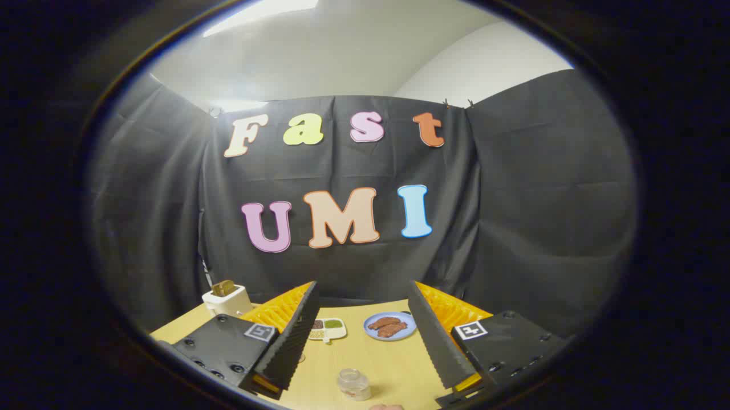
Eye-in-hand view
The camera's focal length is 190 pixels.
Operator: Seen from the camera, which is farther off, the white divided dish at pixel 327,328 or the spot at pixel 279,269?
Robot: Probably the spot at pixel 279,269.
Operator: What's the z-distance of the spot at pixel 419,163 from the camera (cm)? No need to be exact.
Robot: Depth: 93 centimetres.
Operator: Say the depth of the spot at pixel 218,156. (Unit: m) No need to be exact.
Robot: The camera is 0.86 metres from the spot at pixel 218,156.
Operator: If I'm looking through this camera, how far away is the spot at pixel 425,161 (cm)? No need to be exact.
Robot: Somewhere near 94 centimetres.
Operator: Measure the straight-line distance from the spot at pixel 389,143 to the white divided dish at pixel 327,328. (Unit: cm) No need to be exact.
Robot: 101 centimetres
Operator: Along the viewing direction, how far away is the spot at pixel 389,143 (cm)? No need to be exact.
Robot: The depth is 92 centimetres.
